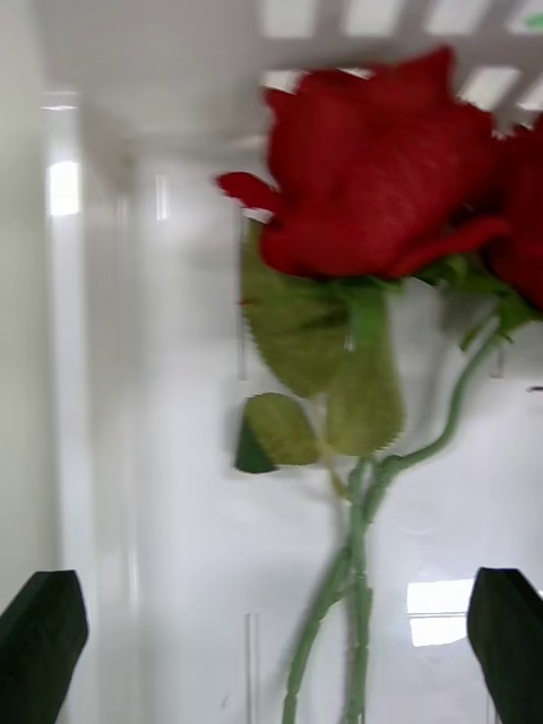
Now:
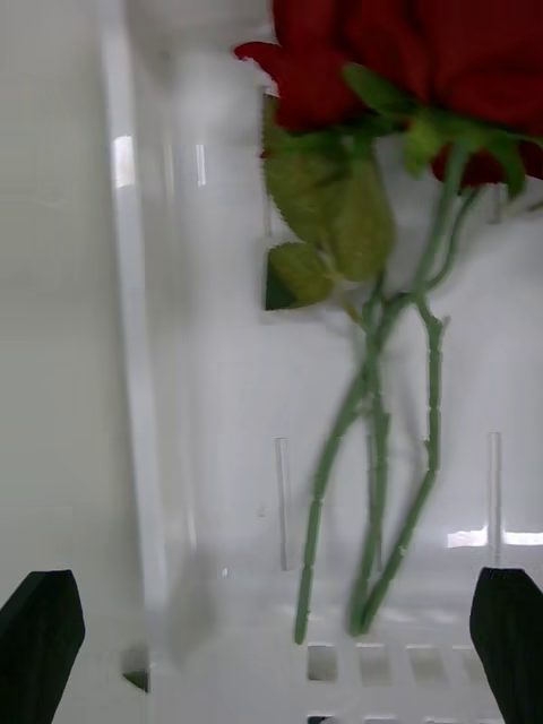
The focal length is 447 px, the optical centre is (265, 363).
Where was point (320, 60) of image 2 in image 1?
[328, 227]
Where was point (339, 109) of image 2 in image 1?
[344, 274]
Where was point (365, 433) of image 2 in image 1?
[346, 611]
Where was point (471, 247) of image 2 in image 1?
[471, 405]
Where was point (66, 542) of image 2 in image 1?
out of view
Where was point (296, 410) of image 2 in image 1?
[269, 582]
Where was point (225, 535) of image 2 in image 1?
out of view
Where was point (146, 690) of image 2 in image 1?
out of view
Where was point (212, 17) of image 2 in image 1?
[188, 125]
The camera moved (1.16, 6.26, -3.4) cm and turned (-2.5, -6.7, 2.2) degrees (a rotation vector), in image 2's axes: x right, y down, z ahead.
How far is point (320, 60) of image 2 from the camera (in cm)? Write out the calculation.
In image 1: (328, 227)
Lens distortion: small
With the camera's turn undone = (328, 227) rotated by (2.5, 6.7, -2.2) degrees = (378, 198)
Parallax in y = 198 − 60 = 138 px
Pixels from centre = 198 − 363 = -165 px
Depth = (focal length × move down − pixels from centre × move ahead) ÷ parallax = (447 × 6.26 − (-165) × (-3.4)) ÷ 138 = (2798.22 − 561) ÷ 138 = 2237.22 ÷ 138 = 16.2 cm
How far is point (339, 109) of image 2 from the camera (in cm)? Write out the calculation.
In image 1: (344, 274)
Lens distortion: small
With the camera's turn undone = (344, 274) rotated by (2.5, 6.7, -2.2) degrees = (396, 247)
Parallax in y = 247 − 109 = 138 px
Pixels from centre = 247 − 363 = -116 px
Depth = (focal length × move down − pixels from centre × move ahead) ÷ parallax = (447 × 6.26 − (-116) × (-3.4)) ÷ 138 = (2798.22 − 394.4) ÷ 138 = 2403.82 ÷ 138 = 17.4 cm
